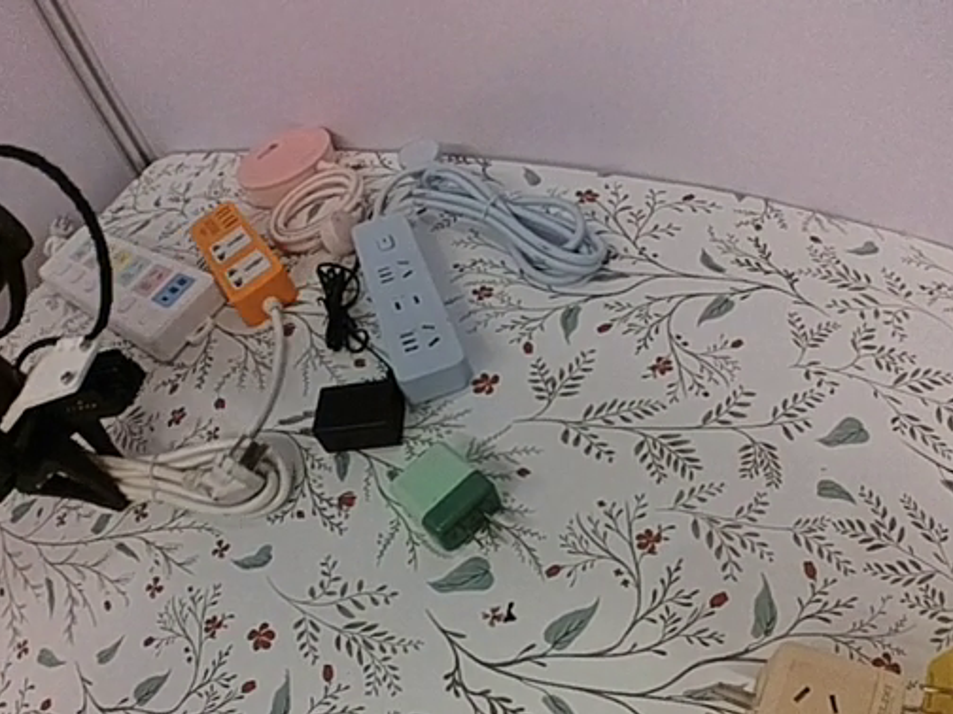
**Question:** Tell me if the black adapter at 360,416 would slide into a 0.12 m opening without touching the sides.
**Answer:** Yes.

**Question:** What does the white power strip at 428,359 measure across? In m, please.
**Answer:** 0.043 m.

**Question:** Estimate the camera's range to the black adapter at 360,416. In m, please.
**Answer:** 0.367 m.

**Question:** the plug at 810,690 or the white power strip at 428,359 nearer to camera
**Answer:** The plug.

**Question:** Distance of the orange power strip at 252,274 from the lens? In m, please.
**Answer:** 0.457 m.

